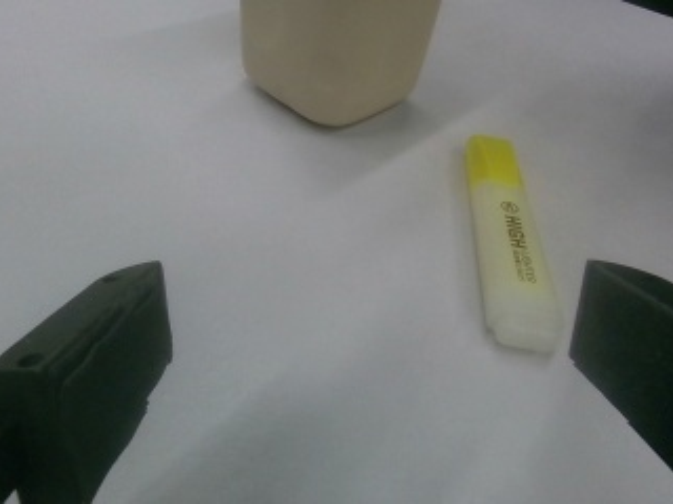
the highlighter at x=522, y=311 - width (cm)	2.4
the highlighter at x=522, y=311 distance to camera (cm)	15.4
